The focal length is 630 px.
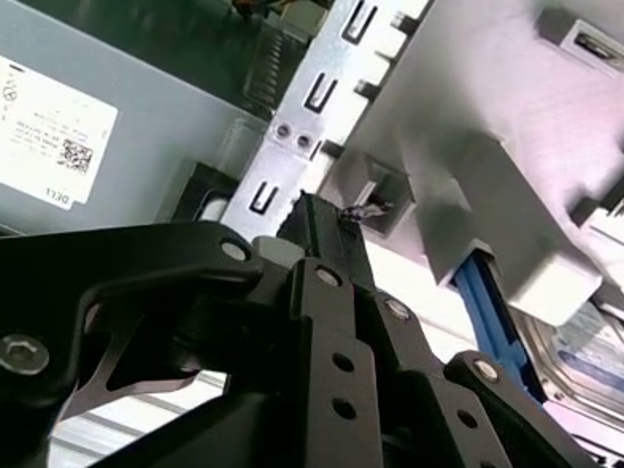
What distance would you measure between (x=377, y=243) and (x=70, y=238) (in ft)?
1.039

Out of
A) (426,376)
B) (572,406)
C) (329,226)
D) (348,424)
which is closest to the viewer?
(348,424)

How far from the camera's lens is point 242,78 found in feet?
0.744

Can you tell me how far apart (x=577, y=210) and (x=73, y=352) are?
1.191 ft

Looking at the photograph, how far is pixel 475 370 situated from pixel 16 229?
0.172m

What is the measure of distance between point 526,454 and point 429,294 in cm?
32.2

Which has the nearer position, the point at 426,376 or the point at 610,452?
the point at 426,376

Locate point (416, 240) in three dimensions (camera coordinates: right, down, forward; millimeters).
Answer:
(65, 4, 399)

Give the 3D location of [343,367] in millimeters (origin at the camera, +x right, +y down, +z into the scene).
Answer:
(5, 20, 95)

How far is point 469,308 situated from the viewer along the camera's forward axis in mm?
339

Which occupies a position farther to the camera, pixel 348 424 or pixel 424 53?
pixel 424 53

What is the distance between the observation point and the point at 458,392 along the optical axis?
10.1 centimetres

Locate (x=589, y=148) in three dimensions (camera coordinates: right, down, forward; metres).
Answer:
(0.158, -0.048, 0.370)

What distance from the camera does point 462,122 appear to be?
0.362 m

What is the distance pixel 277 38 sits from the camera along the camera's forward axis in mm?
306

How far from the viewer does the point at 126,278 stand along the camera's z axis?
93mm

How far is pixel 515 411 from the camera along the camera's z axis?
110 mm

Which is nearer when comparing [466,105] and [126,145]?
[126,145]

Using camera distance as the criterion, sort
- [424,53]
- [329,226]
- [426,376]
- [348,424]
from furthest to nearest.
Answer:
[424,53] > [329,226] > [426,376] > [348,424]

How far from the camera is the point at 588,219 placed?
1.235 ft

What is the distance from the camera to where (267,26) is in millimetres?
321

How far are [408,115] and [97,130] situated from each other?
7.99 inches

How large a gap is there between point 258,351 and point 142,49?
0.128 m
